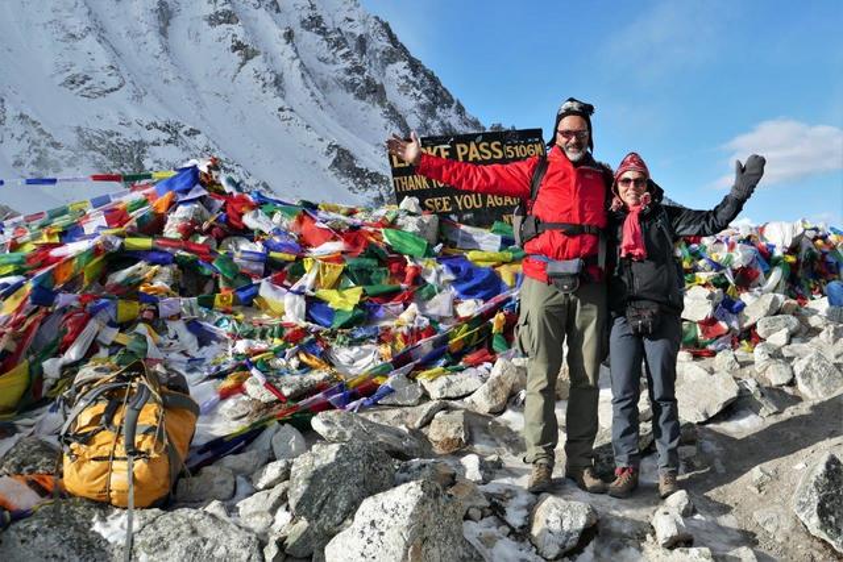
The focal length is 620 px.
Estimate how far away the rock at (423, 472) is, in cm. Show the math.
Edge pixels: (397, 468), (457, 475)
True size ≈ 32.8 cm
Apparent size = √((457 − 397)² + (475 − 468)²) = 60 px
Distance = focal length × true size / apparent size = 620 × 32.8 / 60 = 338.9 cm
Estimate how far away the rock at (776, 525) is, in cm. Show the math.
Edge pixels: (755, 510), (788, 539)
True size ≈ 24.2 cm
Apparent size = √((788 − 755)² + (539 − 510)²) = 44 px
Distance = focal length × true size / apparent size = 620 × 24.2 / 44 = 341.0 cm
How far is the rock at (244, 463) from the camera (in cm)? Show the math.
Edge pixels: (223, 467), (269, 453)
True size ≈ 29.8 cm
Apparent size = √((269 − 223)² + (467 − 453)²) = 48 px
Distance = focal length × true size / apparent size = 620 × 29.8 / 48 = 384.9 cm
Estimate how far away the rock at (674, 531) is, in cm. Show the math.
Edge pixels: (663, 508), (674, 547)
True size ≈ 20.6 cm
Apparent size = √((674 − 663)² + (547 − 508)²) = 41 px
Distance = focal length × true size / apparent size = 620 × 20.6 / 41 = 311.5 cm
